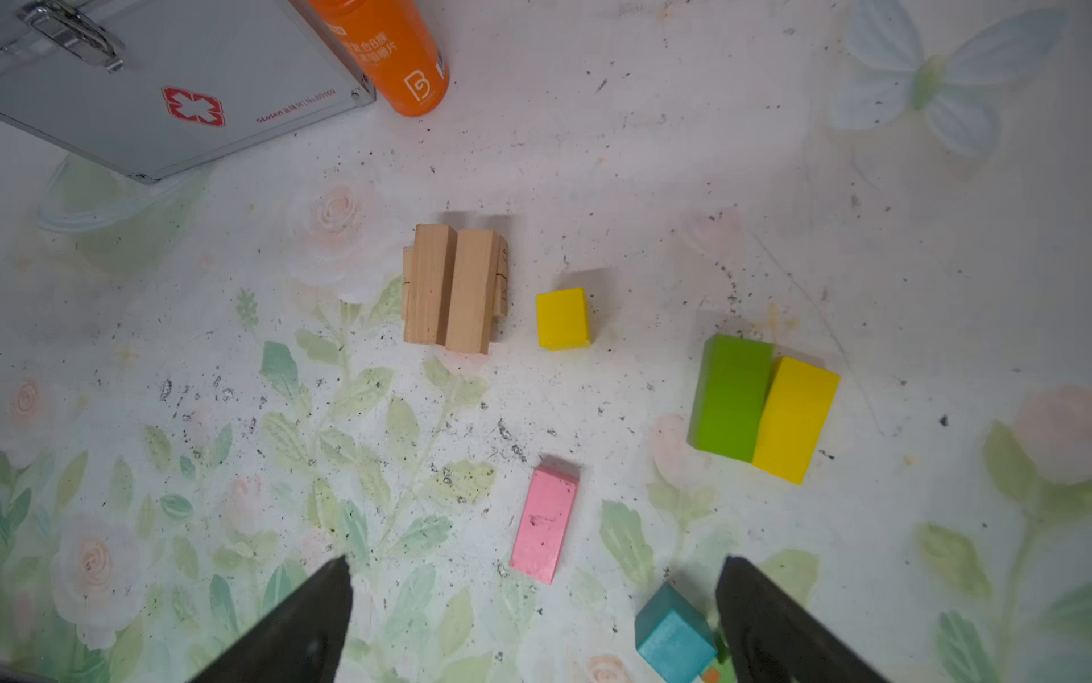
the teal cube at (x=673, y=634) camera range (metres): 0.20
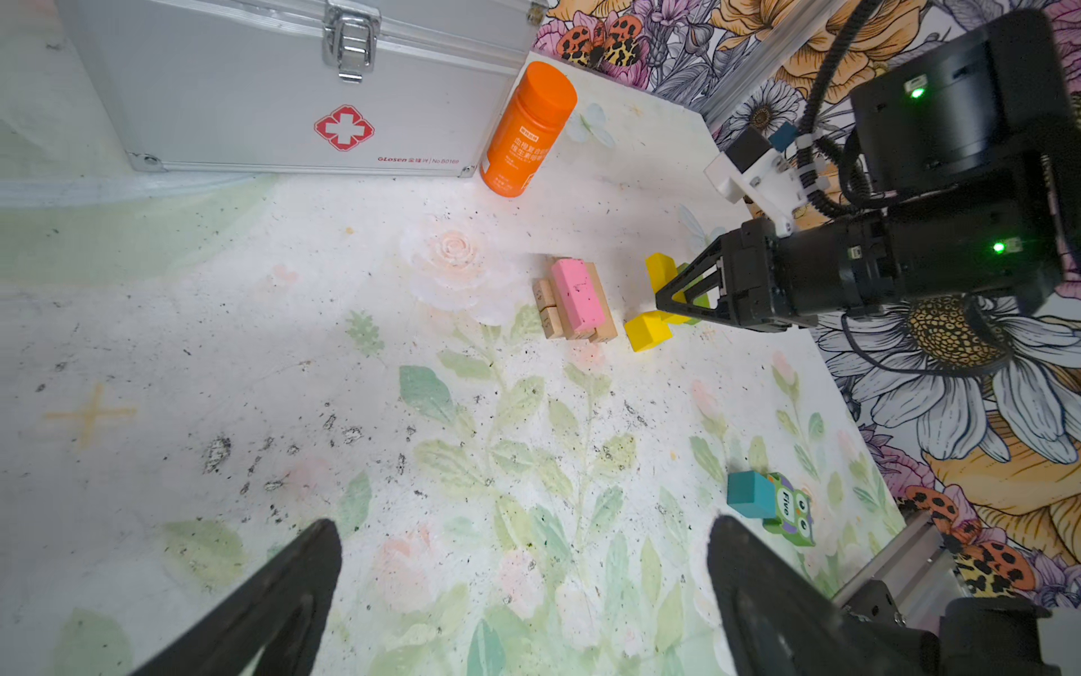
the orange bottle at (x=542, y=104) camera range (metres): 0.32
